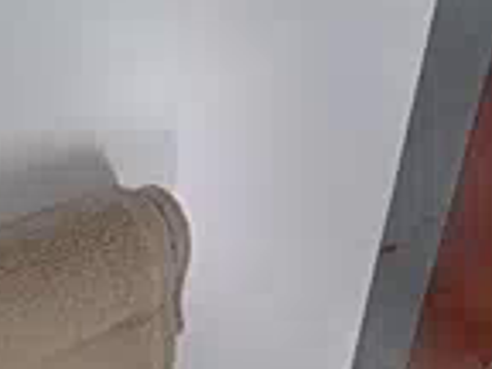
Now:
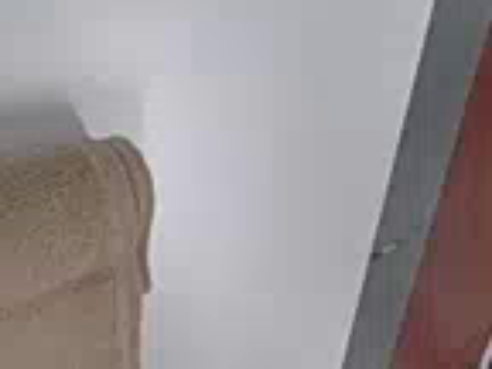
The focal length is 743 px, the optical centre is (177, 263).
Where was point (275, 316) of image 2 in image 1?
[282, 312]
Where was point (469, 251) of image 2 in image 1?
[487, 242]
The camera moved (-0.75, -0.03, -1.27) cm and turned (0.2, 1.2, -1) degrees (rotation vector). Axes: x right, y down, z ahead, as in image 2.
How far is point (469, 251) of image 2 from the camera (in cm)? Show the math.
Same point in image 1: (487, 242)
Lens distortion: small
Corrected for the turn = (487, 242) rotated by (-0.2, -1.2, 1) degrees = (469, 250)
Parallax in y = 250 - 251 = -1 px, too small to triangulate
Estimated depth ≈ 275.0 cm
